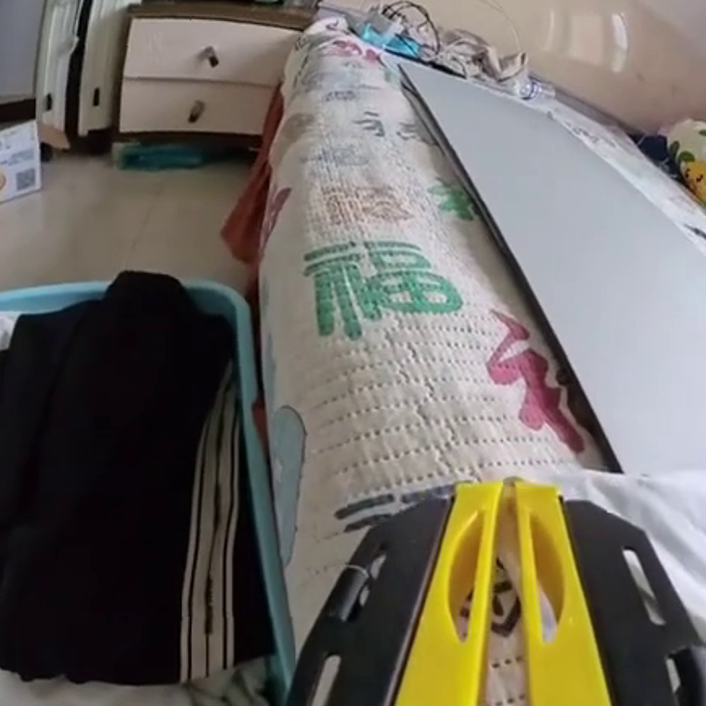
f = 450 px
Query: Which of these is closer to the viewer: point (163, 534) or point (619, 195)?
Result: Point (163, 534).
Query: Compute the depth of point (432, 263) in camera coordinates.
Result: ~40.4 centimetres.
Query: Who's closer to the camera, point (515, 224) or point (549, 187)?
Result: Point (515, 224).
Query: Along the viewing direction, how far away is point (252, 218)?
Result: ~114.3 centimetres.
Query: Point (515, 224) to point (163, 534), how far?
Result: ~49.8 centimetres.
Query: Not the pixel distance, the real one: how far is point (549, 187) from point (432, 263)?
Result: ~39.7 centimetres.
